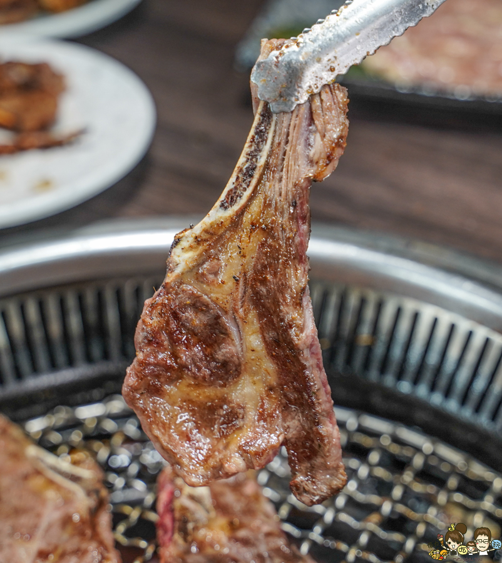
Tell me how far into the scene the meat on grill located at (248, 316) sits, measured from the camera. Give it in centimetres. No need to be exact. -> 28
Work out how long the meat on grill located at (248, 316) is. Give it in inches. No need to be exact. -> 6
